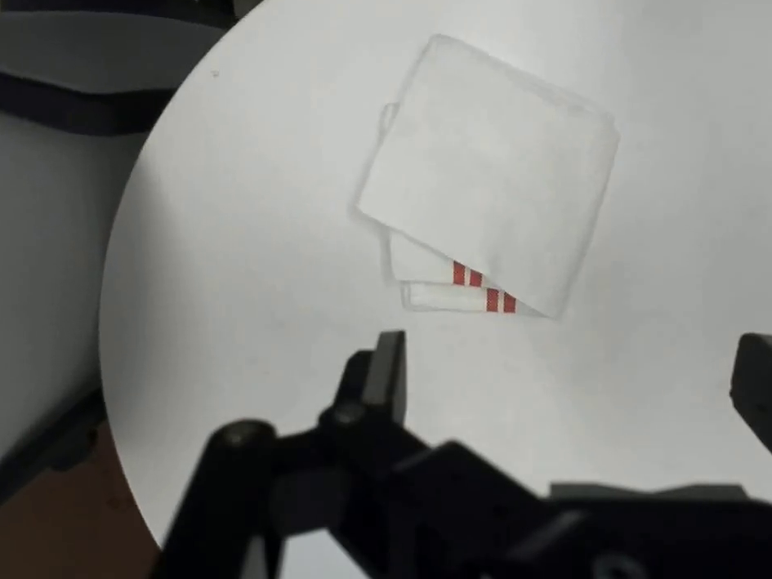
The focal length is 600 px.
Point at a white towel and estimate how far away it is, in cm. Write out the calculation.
Pixel: (488, 173)
Opposite edges: (382, 142), (594, 222)
Apparent size = sqrt((594 - 382)^2 + (222 - 142)^2) = 227 px
Actual size ≈ 17.8 cm
Depth = focal length * actual size / apparent size = 600 * 17.8 / 227 = 47.0 cm
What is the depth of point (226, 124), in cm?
50.3
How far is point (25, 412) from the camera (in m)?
0.551
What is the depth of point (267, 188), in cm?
51.3
